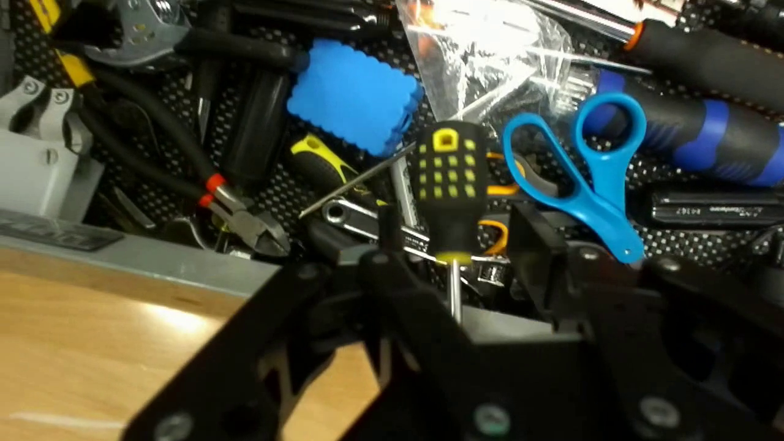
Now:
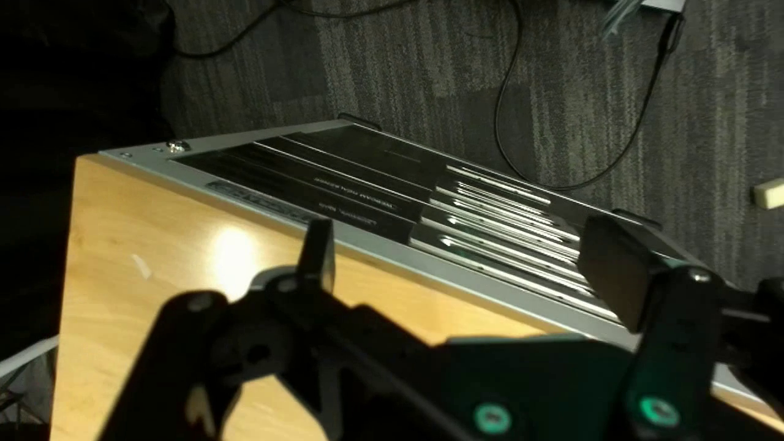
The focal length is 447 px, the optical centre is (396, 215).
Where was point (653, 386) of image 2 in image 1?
on the gripper
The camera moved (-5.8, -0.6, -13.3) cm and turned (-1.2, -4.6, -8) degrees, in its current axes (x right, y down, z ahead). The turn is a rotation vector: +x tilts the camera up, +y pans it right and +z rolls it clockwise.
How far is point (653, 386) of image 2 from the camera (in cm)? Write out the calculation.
Same point in image 1: it moves with the camera, so can't triangulate
Estimated depth ≈ 7.5 cm
